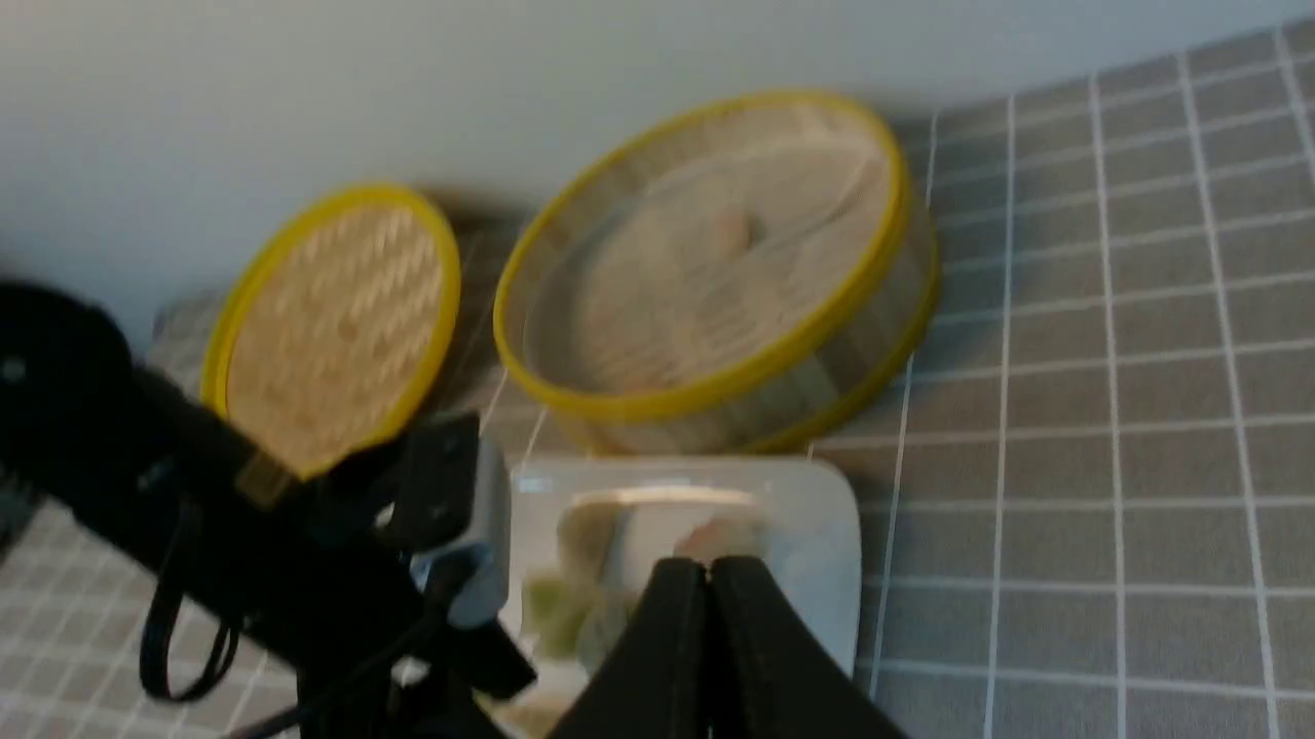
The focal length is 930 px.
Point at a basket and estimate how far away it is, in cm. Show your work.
Location: (719, 285)
Edges: (518, 382), (918, 198)
Apparent size = sqrt((918 - 518)^2 + (382 - 198)^2) = 440 px
Real size: about 24.0 cm
Depth = focal length * real size / apparent size = 930 * 24.0 / 440 = 50.7 cm
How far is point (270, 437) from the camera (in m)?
0.739
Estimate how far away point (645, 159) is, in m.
0.624
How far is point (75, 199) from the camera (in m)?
0.913
